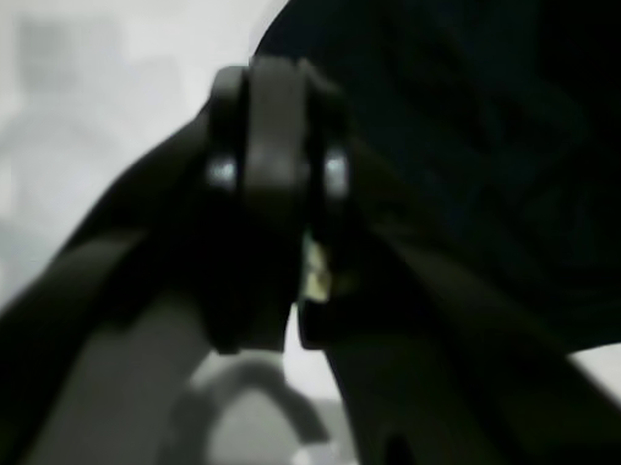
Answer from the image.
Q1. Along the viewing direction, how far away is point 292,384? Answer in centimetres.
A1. 27.2 cm.

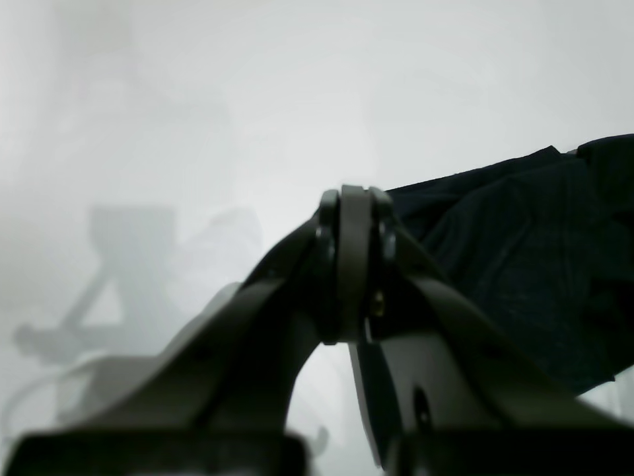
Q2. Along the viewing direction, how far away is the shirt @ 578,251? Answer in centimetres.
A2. 28.6 cm.

